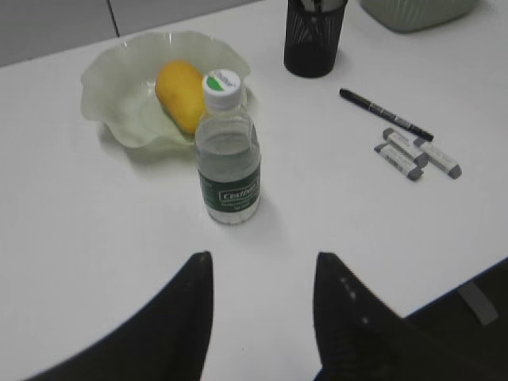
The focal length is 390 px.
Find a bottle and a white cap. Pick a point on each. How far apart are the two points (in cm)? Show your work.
Bottle: pixel (228, 154), depth ≈ 33.7 cm
White cap: pixel (221, 82), depth ≈ 30.3 cm
Offset across the image ≈ 5.4 cm
Depth offset = 33.7 − 30.3 = 3.4 cm
Straight-line distance = √(offset across the image² + depth offset²) = √(5.4² + 3.4²) = 6.4 cm
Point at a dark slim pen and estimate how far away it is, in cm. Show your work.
Position in the image: (350, 95)
Edge pixels: (339, 90), (431, 138)
Span in the image = √((431 − 339)² + (138 − 90)²) = 104 px
Physical span ≈ 13.7 cm
Distance = focal length × physical span ÷ span in the image = 390 × 13.7 ÷ 104 = 51.4 cm
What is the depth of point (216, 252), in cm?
39.9
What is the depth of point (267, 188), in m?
0.451
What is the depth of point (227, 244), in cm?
40.6
